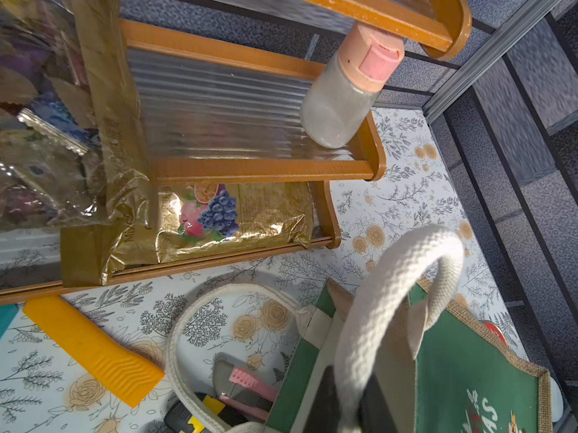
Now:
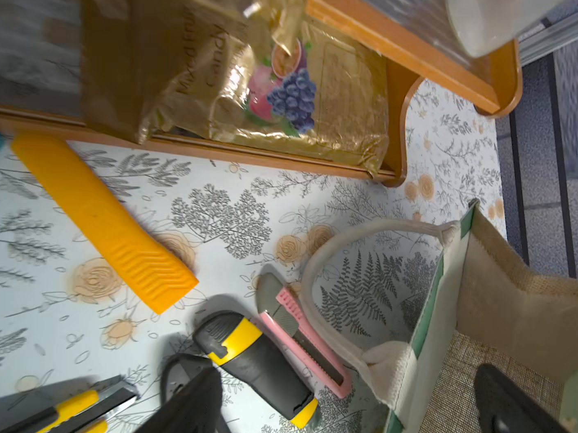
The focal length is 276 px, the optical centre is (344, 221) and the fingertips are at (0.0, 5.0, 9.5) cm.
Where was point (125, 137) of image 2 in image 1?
[93, 284]
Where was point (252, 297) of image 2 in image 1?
[212, 379]
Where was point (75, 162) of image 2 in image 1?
[66, 308]
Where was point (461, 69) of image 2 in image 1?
[325, 161]
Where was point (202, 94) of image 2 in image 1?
[145, 236]
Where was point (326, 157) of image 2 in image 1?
[258, 246]
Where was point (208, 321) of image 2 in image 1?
[174, 405]
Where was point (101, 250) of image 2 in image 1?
[86, 367]
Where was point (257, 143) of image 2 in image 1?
[196, 254]
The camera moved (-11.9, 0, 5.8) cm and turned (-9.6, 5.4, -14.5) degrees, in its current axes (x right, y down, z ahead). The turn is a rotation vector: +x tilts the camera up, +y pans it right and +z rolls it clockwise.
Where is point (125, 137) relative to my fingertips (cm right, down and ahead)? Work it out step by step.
Match in image 1: (93, 284)
Lens distortion: small
With the camera's turn undone = (93, 284) rotated by (9.6, -5.4, 14.5) degrees = (40, 167)
Disparity in x = 40 − 125 = -85 px
Pixels from centre = 40 − 344 = -304 px
Depth = (focal length × move right − pixels from centre × move ahead) ÷ disparity = (276 × (-11.9) − (-304) × 5.8) ÷ (-85) = (-3284.4 − (-1763.2)) ÷ (-85) = -1521.2 ÷ (-85) = 17.9 cm
Right of the camera ≈ -14.3 cm
Down from the camera ≈ -5.1 cm
From the fingertips = (right, down, depth) − fingertips = (-14.3, -5.1, 17.9) − (0.0, 5.0, 9.5) = (-14.3, -10.1, 8.4) cm
Between the fingers? no
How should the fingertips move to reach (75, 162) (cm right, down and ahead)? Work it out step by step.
Match in image 1: (66, 308)
Lens distortion: small
With the camera's turn undone = (66, 308) rotated by (9.6, -5.4, 14.5) degrees = (5, 185)
Disparity in x = 5 − 75 = -70 px
Pixels from centre = 5 − 344 = -339 px
Depth = (focal length × move right − pixels from centre × move ahead) ÷ disparity = (276 × (-11.9) − (-339) × 5.8) ÷ (-70) = (-3284.4 − (-1966.2)) ÷ (-70) = -1318.2 ÷ (-70) = 18.8 cm
Right of the camera ≈ -18.4 cm
Down from the camera ≈ -3.7 cm
From the fingertips = (right, down, depth) − fingertips = (-18.4, -3.7, 18.8) − (0.0, 5.0, 9.5) = (-18.4, -8.7, 9.3) cm
Between the fingers? no
